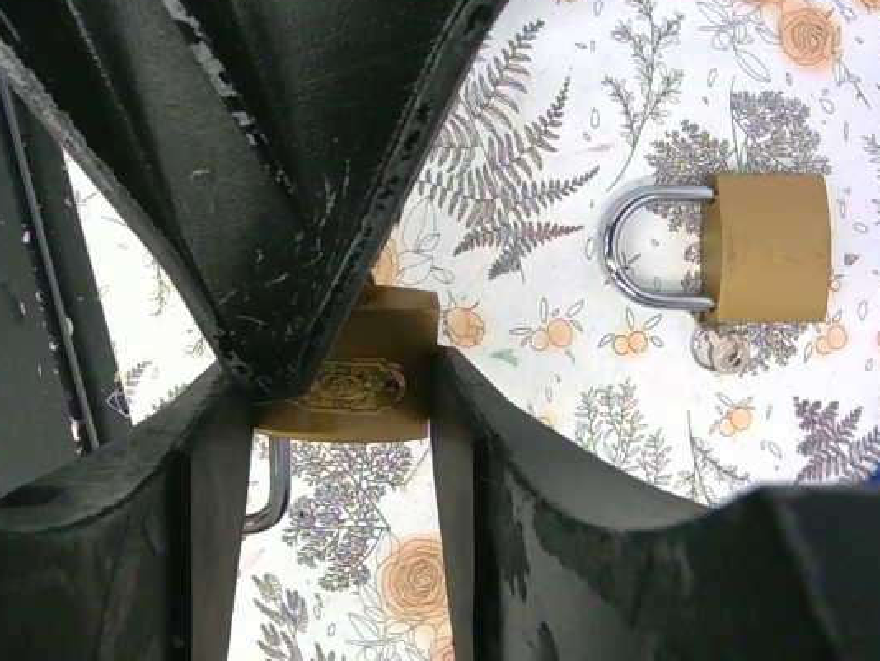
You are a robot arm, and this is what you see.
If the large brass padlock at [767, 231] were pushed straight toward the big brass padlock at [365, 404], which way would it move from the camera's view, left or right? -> left
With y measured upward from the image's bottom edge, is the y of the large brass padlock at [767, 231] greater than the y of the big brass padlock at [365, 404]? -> yes
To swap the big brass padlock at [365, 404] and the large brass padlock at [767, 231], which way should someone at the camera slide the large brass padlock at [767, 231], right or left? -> left
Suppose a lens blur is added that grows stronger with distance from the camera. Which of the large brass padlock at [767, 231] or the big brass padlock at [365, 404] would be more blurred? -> the large brass padlock
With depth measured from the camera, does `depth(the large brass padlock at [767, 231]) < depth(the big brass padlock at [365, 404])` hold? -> no
